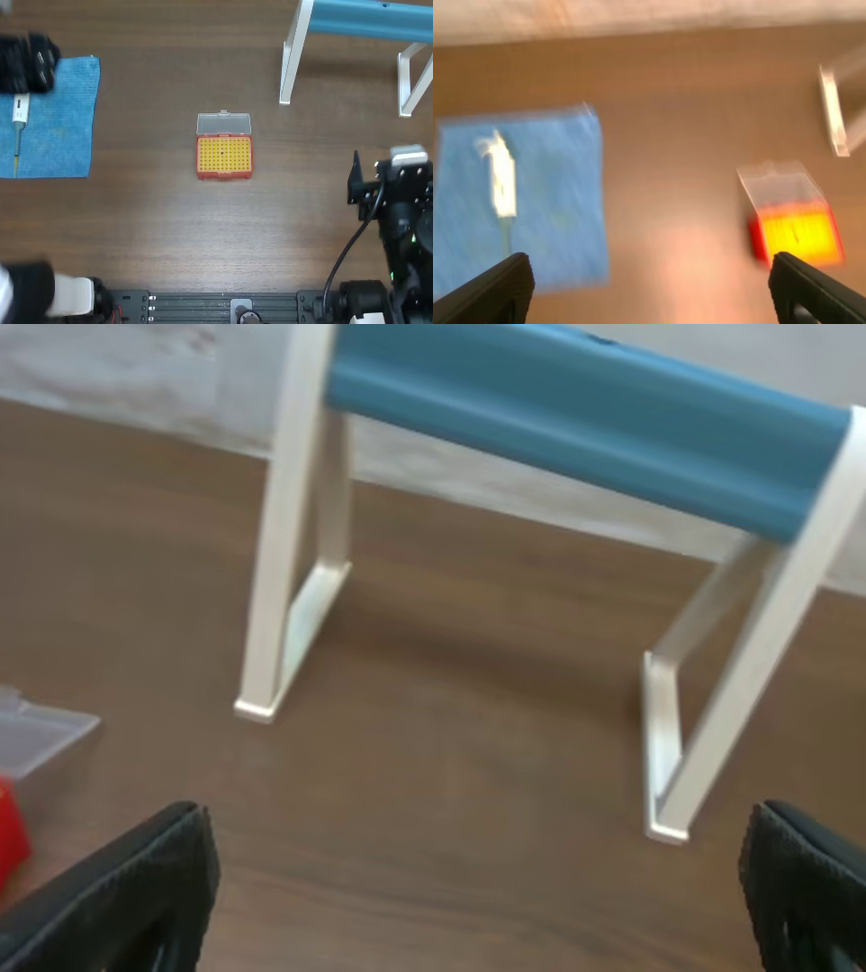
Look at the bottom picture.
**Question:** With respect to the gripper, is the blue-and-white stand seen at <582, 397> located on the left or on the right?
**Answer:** Right, judging by the image.

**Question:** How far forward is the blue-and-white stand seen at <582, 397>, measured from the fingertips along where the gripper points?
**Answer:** 28.1 centimeters ahead.

